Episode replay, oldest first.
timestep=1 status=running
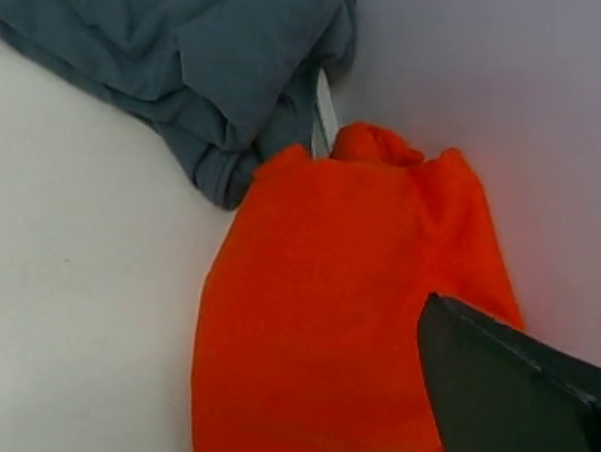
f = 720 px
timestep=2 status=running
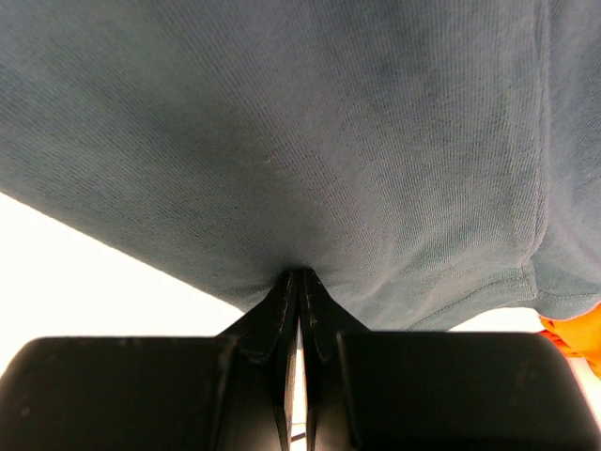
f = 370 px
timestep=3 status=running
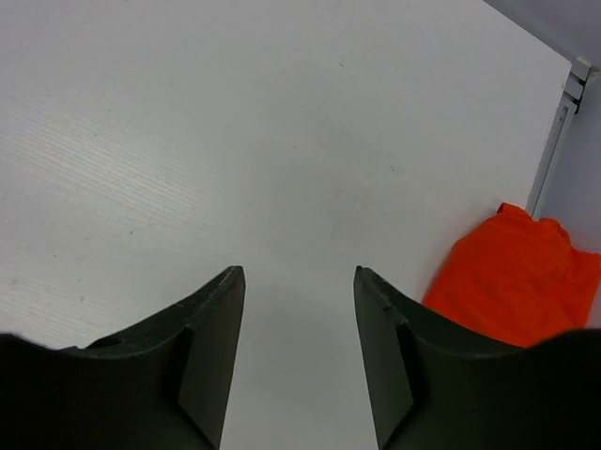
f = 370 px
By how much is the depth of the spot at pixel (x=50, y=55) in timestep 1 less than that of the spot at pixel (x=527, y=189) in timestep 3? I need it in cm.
9.9 cm
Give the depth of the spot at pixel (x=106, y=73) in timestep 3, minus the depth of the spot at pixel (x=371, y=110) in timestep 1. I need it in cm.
-12.1 cm
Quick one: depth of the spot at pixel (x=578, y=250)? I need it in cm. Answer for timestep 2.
Roughly 18.0 cm
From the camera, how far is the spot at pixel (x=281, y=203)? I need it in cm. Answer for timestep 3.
Roughly 36.3 cm
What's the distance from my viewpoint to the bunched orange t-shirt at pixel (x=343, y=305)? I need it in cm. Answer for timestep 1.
Roughly 33.3 cm
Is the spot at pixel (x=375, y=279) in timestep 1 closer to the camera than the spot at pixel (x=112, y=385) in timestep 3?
Nope
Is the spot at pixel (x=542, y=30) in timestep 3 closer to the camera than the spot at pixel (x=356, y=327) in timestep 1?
Nope
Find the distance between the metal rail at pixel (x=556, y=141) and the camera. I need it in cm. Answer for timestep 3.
Roughly 47.4 cm
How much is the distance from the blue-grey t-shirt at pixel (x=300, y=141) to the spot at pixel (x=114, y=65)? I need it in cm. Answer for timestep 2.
Roughly 4.7 cm
